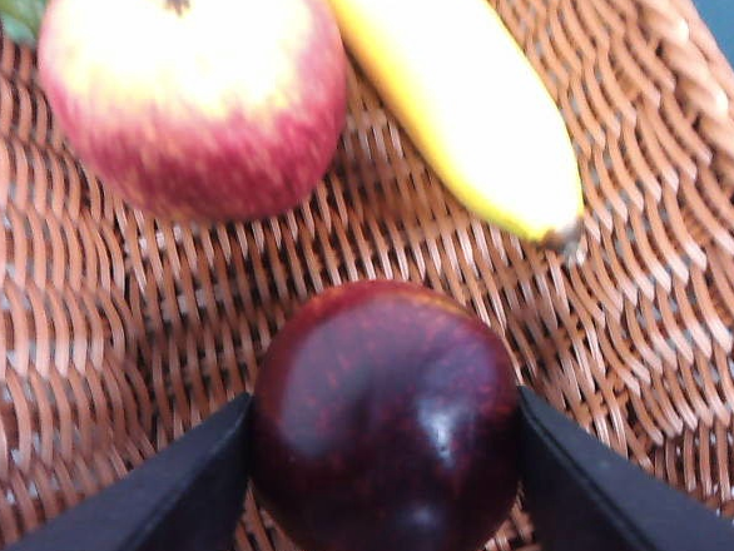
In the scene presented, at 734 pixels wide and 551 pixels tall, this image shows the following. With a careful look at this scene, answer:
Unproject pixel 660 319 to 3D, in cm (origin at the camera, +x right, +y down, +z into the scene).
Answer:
(7.9, 1.2, 15.1)

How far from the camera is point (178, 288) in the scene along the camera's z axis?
0.573 feet

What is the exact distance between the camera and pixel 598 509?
0.262 feet

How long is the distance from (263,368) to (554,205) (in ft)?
0.26

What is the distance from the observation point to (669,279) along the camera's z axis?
145 millimetres

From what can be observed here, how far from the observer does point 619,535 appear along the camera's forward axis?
0.07 meters

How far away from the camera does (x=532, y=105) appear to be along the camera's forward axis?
0.14 meters

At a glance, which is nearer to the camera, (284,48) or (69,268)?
(284,48)

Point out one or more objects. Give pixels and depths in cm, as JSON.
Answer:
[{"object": "plum", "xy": [387, 422], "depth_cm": 10.2}]

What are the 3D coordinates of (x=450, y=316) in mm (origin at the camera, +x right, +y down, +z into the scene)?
(17, 8, 115)

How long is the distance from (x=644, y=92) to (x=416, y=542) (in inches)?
4.74

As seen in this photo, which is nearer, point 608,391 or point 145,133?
point 145,133

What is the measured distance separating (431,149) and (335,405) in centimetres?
7.9

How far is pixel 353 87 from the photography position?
0.623 feet

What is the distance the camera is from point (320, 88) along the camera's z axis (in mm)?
131

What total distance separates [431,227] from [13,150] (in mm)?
119

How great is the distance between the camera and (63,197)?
16.5 centimetres

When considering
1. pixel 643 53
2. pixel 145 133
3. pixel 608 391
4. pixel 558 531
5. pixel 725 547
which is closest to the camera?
pixel 725 547
